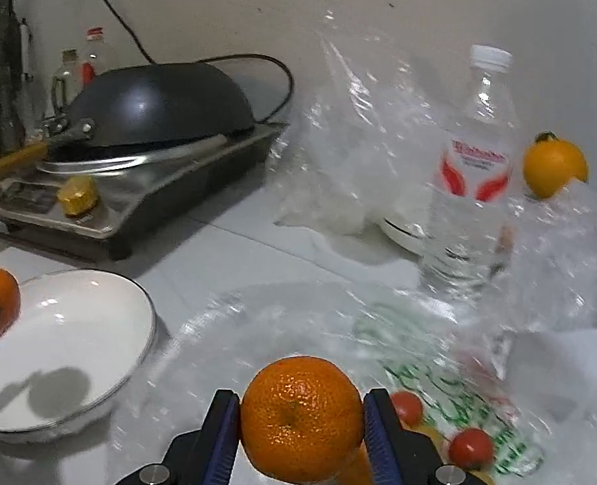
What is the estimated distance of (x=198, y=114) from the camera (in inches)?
19.44

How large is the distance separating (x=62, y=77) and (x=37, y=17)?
32.3 centimetres

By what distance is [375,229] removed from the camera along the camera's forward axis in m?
0.47

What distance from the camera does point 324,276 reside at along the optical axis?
0.38 metres

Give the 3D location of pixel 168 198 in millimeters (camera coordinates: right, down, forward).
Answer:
(-143, -51, 426)

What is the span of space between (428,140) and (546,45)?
0.34m

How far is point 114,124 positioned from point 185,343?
1.214 feet

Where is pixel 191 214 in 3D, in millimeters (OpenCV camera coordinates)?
(-137, -39, 503)

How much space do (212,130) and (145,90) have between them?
106 mm

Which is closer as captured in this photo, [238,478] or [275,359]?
[238,478]

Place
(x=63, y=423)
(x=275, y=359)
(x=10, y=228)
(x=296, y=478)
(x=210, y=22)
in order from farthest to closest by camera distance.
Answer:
1. (x=210, y=22)
2. (x=10, y=228)
3. (x=275, y=359)
4. (x=63, y=423)
5. (x=296, y=478)

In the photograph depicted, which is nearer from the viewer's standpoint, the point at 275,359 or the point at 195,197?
the point at 275,359

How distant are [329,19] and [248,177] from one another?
1.124 ft

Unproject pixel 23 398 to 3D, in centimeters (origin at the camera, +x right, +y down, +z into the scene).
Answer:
(-19.1, 10.0, 21.1)

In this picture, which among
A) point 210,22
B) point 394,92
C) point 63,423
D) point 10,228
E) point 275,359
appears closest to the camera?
point 63,423

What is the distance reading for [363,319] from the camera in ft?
0.85

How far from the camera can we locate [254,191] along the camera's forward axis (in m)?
0.58

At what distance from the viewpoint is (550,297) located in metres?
0.22

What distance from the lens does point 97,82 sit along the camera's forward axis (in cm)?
49.0

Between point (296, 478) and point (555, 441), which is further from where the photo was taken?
point (555, 441)

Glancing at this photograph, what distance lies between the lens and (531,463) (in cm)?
18.5

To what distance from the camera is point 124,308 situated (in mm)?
293

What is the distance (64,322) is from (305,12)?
0.58m
